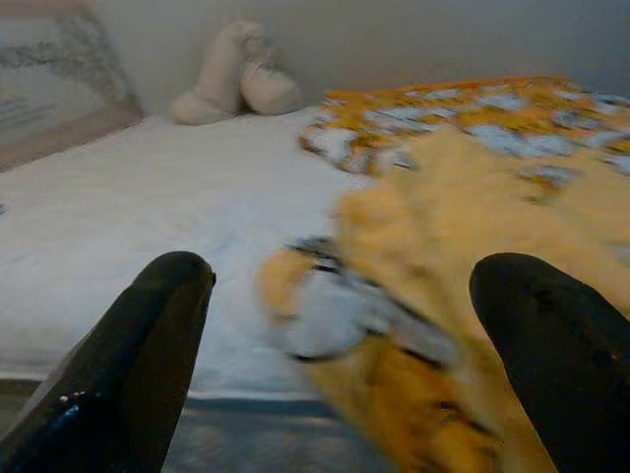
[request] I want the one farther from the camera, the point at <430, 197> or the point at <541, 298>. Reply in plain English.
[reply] It's the point at <430, 197>.
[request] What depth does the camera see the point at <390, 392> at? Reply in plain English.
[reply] That's 0.335 m.
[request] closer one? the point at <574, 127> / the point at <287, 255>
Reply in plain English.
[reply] Closer: the point at <287, 255>
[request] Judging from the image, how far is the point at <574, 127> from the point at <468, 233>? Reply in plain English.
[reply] They're about 0.592 m apart.
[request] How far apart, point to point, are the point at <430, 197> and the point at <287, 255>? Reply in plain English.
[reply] Around 0.168 m.
